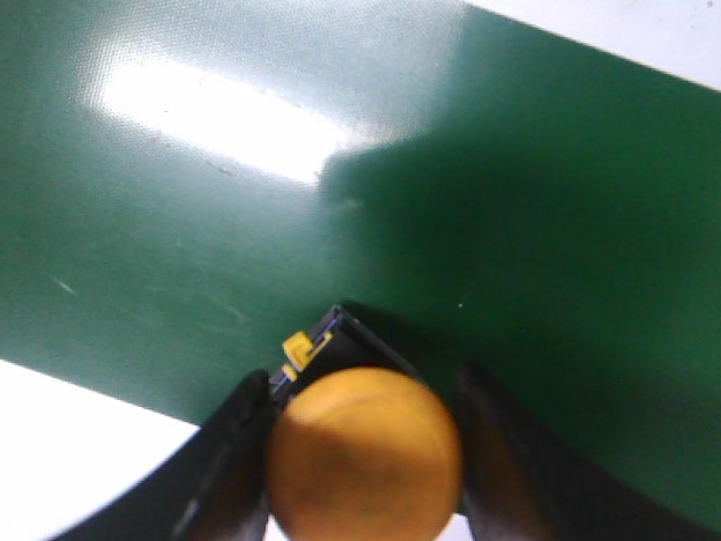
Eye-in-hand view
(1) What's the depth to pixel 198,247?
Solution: It's roughly 173 mm from the lens.
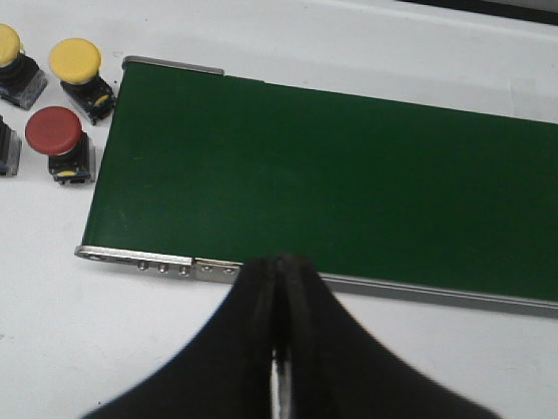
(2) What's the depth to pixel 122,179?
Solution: It's roughly 353 mm from the lens.
